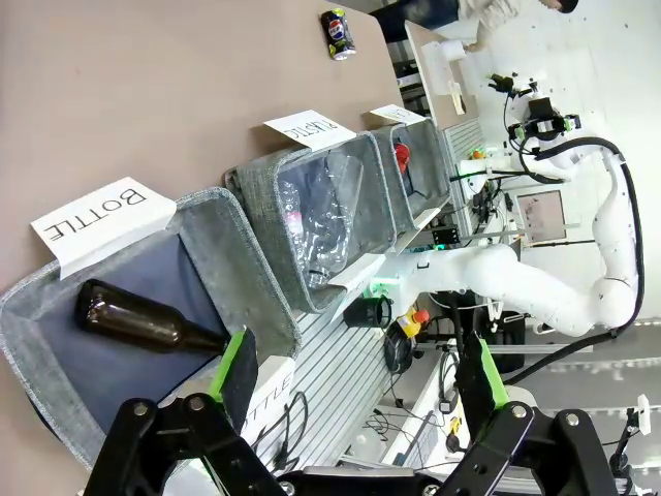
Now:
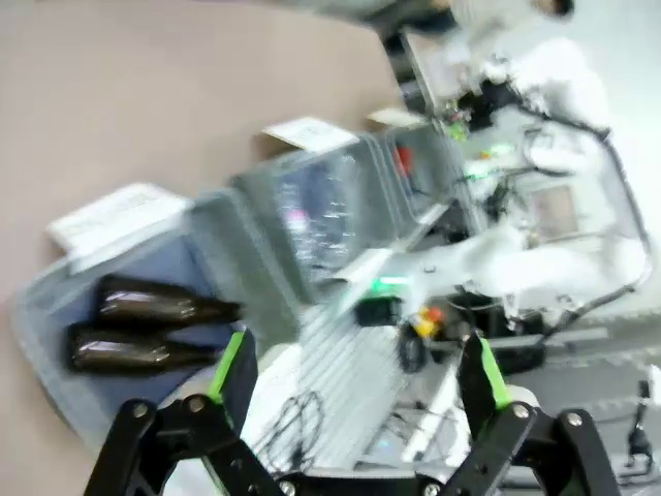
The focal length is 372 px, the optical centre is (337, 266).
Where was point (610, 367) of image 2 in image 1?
[587, 374]
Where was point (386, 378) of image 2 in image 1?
[372, 378]
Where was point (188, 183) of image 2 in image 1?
[179, 179]
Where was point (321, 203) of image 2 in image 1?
[321, 204]
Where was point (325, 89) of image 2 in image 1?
[329, 81]
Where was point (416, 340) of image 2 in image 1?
[403, 341]
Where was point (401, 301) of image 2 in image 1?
[391, 302]
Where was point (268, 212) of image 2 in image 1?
[265, 213]
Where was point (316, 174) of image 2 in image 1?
[317, 172]
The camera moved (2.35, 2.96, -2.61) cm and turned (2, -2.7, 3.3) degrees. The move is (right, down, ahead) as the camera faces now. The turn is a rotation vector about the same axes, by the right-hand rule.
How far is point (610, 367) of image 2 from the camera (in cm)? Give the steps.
Same point in image 1: (587, 374)
Lens distortion: too large to triangulate
Depth by eye ≈ 290.9 cm
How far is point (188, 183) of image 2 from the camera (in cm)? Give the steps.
Same point in image 1: (179, 179)
Lens distortion: too large to triangulate
Depth by eye ≈ 50.0 cm
